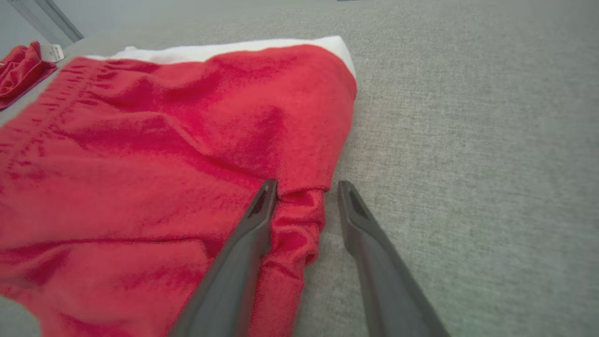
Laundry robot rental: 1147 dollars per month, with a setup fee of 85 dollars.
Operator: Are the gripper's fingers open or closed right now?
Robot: Slightly open
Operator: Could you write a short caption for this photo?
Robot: A robot gripper reaches down to the edge of a red cloth on a grey surface.
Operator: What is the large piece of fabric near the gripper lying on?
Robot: The large red fabric is lying on a flat grey surface.
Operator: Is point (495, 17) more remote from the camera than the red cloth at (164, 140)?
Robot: Yes
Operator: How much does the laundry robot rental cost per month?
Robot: The rental costs 1147 dollars per month.
